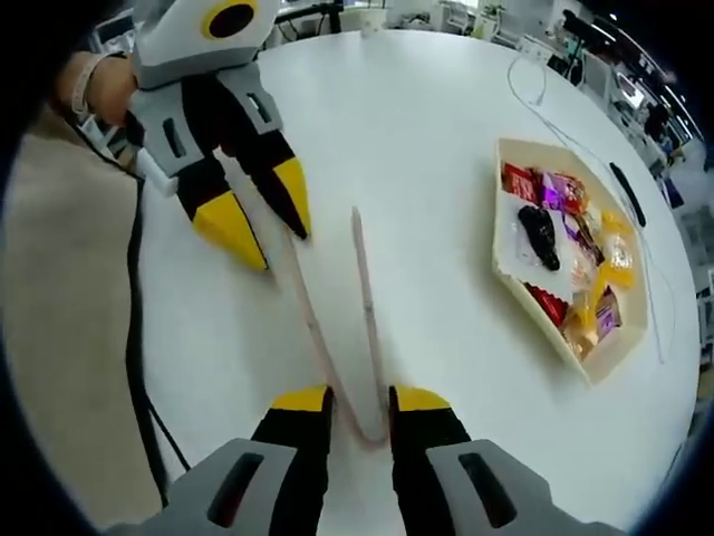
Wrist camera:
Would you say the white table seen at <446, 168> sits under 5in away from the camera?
No.

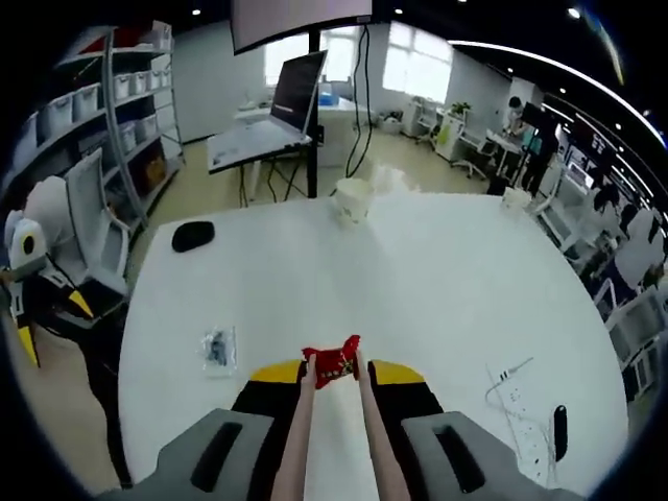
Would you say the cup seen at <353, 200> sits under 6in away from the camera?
No.

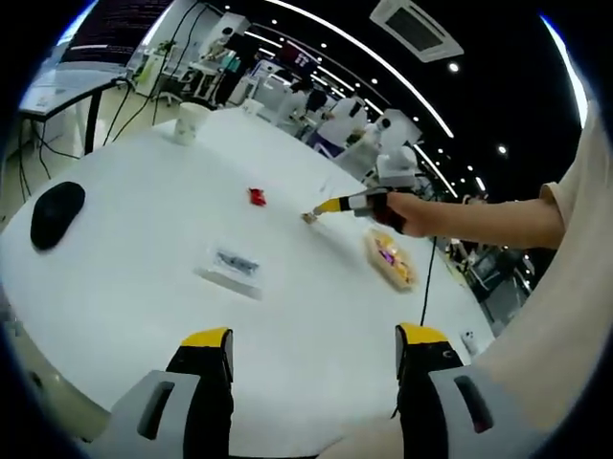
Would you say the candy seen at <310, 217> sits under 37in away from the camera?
Yes.

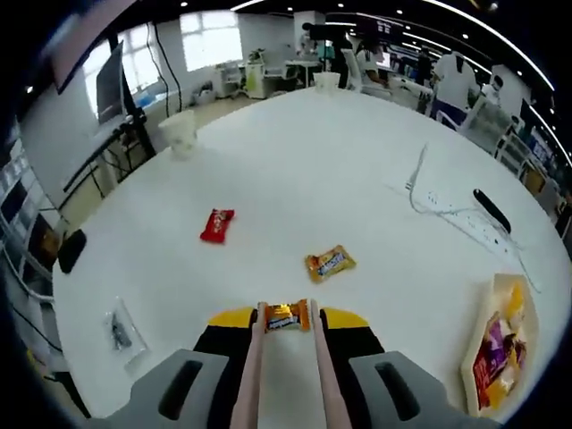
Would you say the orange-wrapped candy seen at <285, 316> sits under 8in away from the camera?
Yes.

